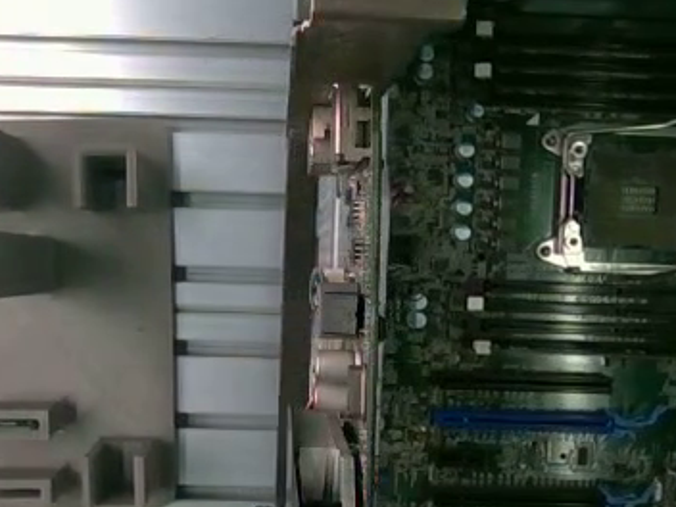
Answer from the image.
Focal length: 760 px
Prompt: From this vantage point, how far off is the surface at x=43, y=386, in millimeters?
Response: about 392 mm

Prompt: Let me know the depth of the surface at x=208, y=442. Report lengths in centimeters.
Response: about 40.3 cm

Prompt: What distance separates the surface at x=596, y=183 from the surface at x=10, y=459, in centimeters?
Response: about 33.9 cm

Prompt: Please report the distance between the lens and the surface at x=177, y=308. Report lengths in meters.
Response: about 0.403 m

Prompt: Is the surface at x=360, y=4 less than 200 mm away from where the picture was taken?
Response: yes

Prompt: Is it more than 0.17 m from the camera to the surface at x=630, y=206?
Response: yes

